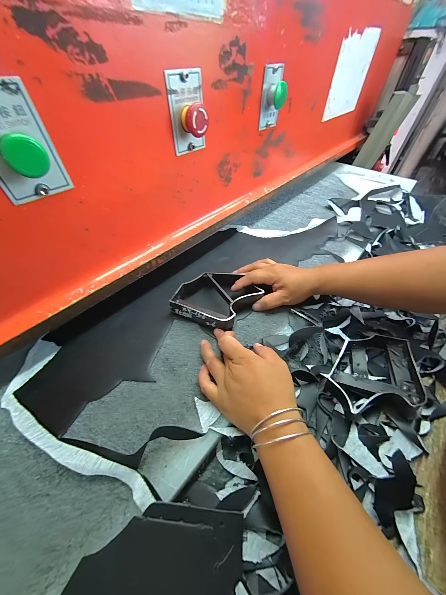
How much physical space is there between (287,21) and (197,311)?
50.0cm

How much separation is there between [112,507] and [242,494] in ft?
0.438

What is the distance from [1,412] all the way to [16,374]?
0.160ft

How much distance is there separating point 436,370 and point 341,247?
294 mm

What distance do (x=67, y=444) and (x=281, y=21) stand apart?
67.6 cm

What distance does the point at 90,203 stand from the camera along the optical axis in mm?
273

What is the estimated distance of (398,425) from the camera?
278mm

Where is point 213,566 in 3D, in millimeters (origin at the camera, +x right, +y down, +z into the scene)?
(-8, 245, 197)

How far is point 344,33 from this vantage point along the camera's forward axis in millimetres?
487

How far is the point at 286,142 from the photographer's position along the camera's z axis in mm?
543

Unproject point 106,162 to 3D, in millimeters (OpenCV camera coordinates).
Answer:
(-141, -164, 262)

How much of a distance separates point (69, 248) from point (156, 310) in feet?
0.496

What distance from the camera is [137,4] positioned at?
0.700 ft

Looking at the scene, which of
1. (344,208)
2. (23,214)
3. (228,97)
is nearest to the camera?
(23,214)

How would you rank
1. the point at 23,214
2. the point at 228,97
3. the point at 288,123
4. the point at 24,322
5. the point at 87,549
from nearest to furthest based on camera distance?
1. the point at 87,549
2. the point at 23,214
3. the point at 24,322
4. the point at 228,97
5. the point at 288,123

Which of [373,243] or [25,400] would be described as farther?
[373,243]

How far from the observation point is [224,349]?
278mm

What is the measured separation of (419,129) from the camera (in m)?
1.458

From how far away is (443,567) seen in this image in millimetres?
182

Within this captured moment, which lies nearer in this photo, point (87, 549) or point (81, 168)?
point (87, 549)

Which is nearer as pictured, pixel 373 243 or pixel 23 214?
pixel 23 214

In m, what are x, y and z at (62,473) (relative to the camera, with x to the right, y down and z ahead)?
(-0.172, 0.189, 0.232)

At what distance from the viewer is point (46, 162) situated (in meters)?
0.206
